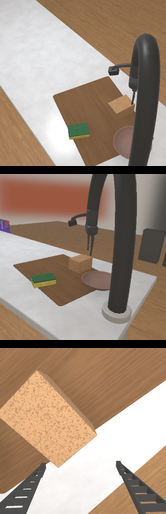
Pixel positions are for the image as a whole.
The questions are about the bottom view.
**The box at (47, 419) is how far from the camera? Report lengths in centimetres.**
15.1

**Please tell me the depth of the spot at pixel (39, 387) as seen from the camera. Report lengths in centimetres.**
14.0

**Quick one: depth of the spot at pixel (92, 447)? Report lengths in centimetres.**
23.1

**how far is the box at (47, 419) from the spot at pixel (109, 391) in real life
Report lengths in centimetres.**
10.7

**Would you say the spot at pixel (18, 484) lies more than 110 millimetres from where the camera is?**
yes

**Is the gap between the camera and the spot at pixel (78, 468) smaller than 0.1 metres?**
no

